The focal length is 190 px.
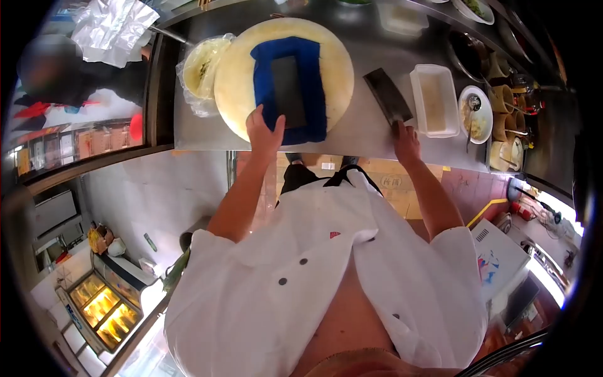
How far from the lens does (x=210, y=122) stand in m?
0.706

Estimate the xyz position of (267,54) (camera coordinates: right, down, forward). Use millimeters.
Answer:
(-87, -397, 515)

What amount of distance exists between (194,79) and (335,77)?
524 millimetres

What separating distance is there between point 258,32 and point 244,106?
0.280 meters

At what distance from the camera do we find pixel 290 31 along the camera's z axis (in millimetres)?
504

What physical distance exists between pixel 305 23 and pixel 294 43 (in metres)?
0.102

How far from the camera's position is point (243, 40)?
0.531 m

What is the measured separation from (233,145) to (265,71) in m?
0.322

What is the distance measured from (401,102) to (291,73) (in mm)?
396

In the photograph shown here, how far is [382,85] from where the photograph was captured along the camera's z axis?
57.1 cm

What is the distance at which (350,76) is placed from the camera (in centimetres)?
52.1

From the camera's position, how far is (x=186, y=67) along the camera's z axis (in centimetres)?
54.6

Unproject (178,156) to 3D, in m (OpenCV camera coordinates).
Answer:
(-1.076, -0.219, 1.538)

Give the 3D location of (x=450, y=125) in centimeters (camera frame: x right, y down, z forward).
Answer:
(62.7, -21.7, 56.6)

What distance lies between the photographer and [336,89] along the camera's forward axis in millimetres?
536

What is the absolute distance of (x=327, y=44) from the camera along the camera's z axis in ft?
1.622

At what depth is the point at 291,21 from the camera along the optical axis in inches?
19.52
